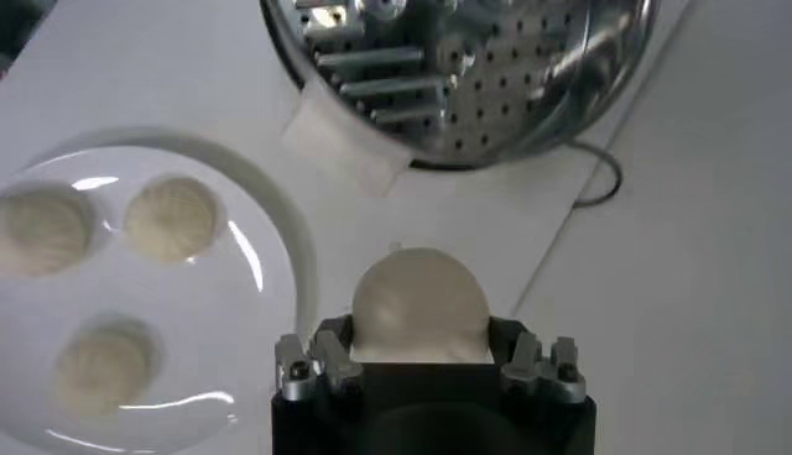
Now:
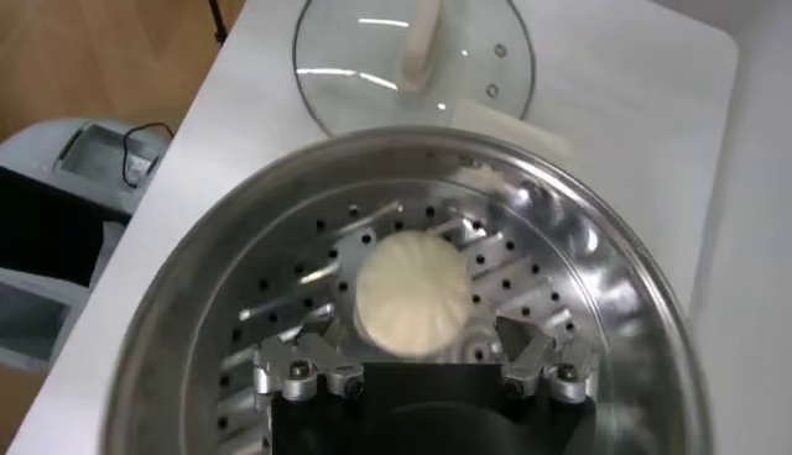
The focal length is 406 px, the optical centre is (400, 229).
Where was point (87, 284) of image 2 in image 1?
out of view
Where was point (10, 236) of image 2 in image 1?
out of view
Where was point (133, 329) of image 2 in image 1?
out of view
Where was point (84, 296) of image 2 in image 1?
out of view
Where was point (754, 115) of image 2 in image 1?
out of view
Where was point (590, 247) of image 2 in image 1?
out of view
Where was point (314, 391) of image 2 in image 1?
on the gripper
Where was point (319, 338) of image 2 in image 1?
on the gripper
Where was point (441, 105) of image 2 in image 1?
out of view
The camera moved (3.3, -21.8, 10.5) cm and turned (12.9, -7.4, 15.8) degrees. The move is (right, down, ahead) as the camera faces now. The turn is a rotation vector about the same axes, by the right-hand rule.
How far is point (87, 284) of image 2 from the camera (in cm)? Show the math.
Match in image 1: out of view, so can't triangulate
Depth by eye ≈ 85.8 cm
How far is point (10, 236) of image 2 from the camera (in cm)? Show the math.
Match in image 1: out of view, so can't triangulate
Depth by eye ≈ 69.7 cm
